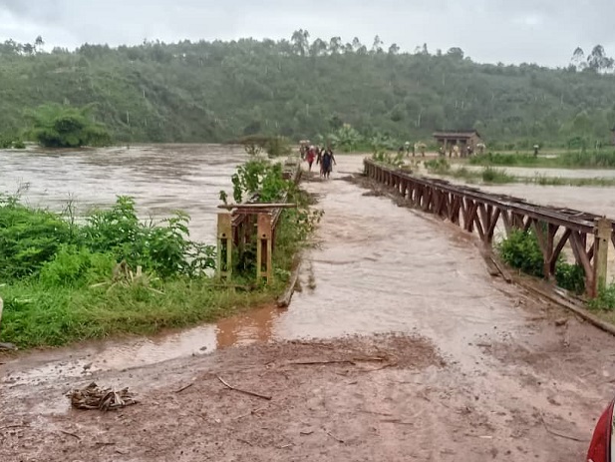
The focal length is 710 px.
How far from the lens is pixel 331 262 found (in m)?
11.7

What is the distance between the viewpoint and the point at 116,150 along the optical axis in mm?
61177

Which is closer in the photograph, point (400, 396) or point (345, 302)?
point (400, 396)

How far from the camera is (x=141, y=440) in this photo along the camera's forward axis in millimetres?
4528

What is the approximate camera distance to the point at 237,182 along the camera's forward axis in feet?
40.7

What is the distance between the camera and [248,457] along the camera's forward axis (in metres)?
4.32

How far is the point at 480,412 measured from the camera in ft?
16.7

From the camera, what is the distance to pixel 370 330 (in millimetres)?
7481

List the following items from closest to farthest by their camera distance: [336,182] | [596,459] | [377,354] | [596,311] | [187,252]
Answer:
[596,459] → [377,354] → [596,311] → [187,252] → [336,182]

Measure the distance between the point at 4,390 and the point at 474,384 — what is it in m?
3.67

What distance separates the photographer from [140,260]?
908 centimetres

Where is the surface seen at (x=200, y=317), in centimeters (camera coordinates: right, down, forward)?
(-113, 92, 754)

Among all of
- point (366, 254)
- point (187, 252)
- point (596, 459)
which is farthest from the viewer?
point (366, 254)

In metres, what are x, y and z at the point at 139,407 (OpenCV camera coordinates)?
(-1.19, 1.25, 5.07)

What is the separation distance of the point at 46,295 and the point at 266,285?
253 cm

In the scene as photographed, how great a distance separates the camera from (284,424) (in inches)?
189

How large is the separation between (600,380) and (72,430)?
4136 mm

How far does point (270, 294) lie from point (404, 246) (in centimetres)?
554

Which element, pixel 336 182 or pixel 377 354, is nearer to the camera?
pixel 377 354

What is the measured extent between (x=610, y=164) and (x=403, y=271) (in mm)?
45200

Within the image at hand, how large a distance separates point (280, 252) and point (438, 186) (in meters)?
8.02

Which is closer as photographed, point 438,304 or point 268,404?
point 268,404

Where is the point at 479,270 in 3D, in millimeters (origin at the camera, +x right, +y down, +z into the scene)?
(2697, 624, 10998)
